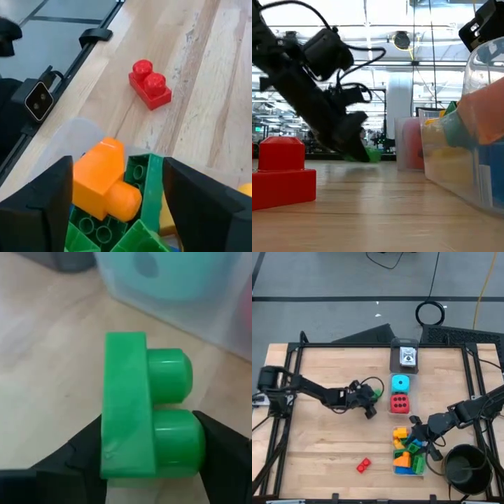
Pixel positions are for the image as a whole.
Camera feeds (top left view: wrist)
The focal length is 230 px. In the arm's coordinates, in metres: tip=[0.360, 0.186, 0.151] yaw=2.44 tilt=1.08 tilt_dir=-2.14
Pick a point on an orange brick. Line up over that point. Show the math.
Orange brick: at (104, 186)
Going straight down, the gripper lands at: (137, 216)
Error right in the image ≈ -0.020 m
Error up in the image ≈ 0.017 m
Image right, in the arm's axes = (cos(yaw), sin(yaw)) = (cos(2.44), sin(2.44)) = (-0.764, 0.645)
Image up, in the arm's axes = (-sin(yaw), cos(yaw)) = (-0.645, -0.764)
Move = error right × image right + error up × image up = -0.020 × (-0.764, 0.645) + 0.017 × (-0.645, -0.764) = (0.004, -0.026) m
Target = tip + move = (0.360, 0.186) + (0.004, -0.026) = (0.364, 0.160) m
Distance to move = √(0.004² + (-0.026)²) = 0.026 m
Already lined up (within 0.02 m)? 0.026 ≥ 0.02, so no
